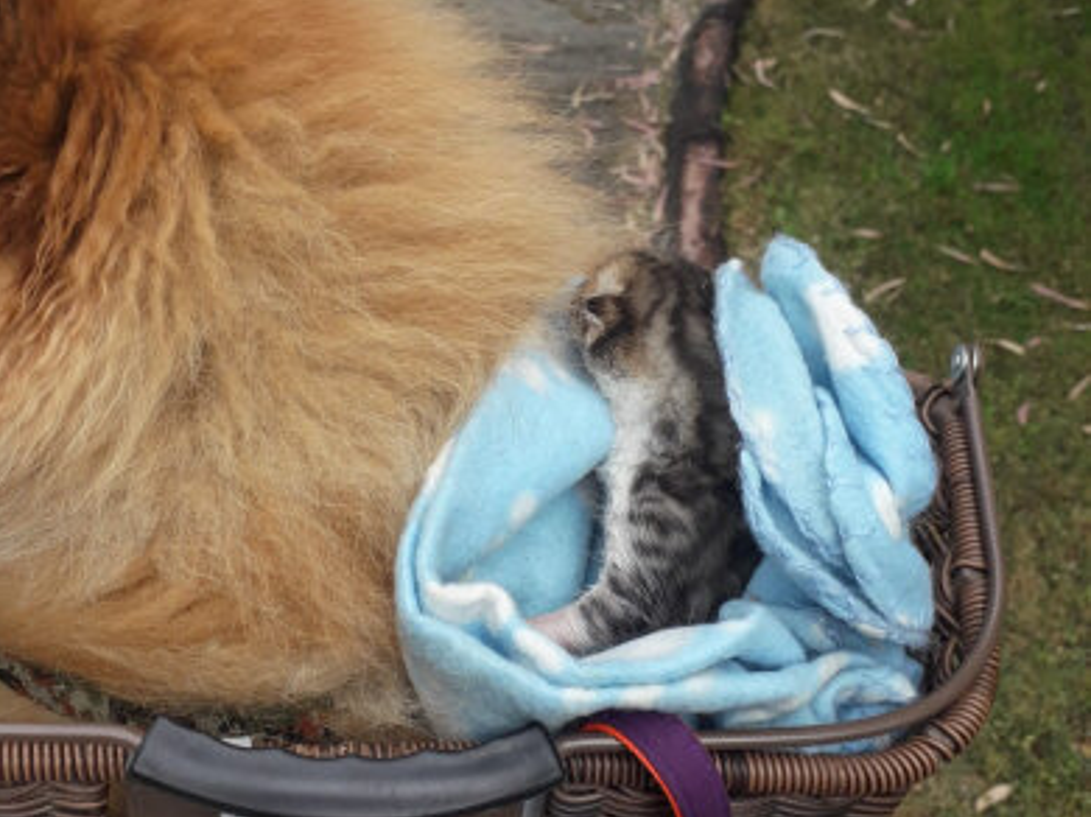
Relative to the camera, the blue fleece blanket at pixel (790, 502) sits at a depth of 804 mm.
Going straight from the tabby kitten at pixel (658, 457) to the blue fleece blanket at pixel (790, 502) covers 71 mm.
